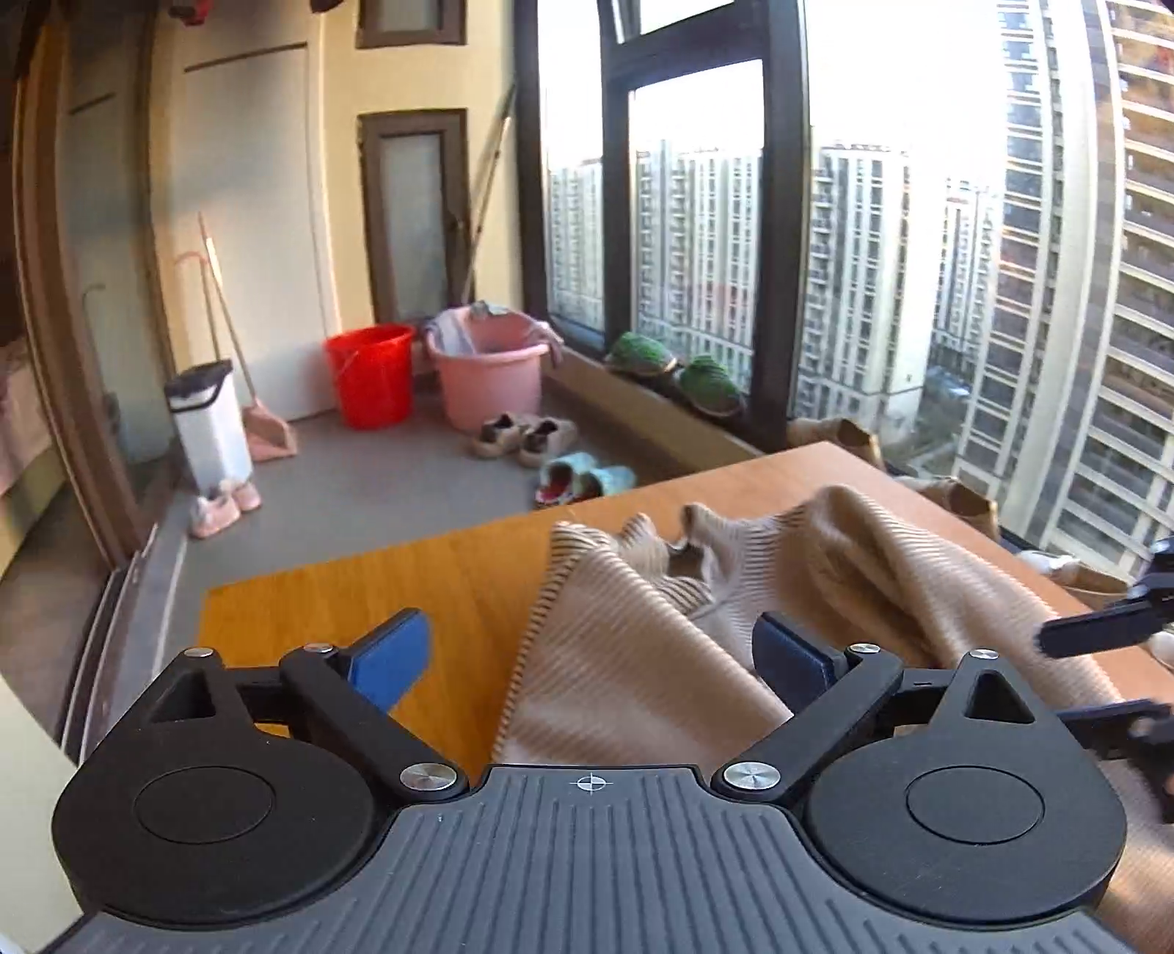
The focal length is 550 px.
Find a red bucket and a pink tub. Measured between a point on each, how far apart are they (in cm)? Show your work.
Red bucket: pixel (368, 359), depth ≈ 172.6 cm
Pink tub: pixel (478, 385), depth ≈ 168.9 cm
Gap across the image ≈ 41.6 cm
Depth gap = 172.6 − 168.9 = 3.7 cm
Distance = √(gap across the image² + depth gap²) = √(41.6² + 3.7²) = 41.8 cm
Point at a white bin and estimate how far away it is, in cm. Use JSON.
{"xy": [202, 395], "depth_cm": 129.0}
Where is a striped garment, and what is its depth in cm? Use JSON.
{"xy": [633, 667], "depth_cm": 18.5}
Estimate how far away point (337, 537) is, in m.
1.269
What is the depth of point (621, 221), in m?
1.563
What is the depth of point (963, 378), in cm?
84.1
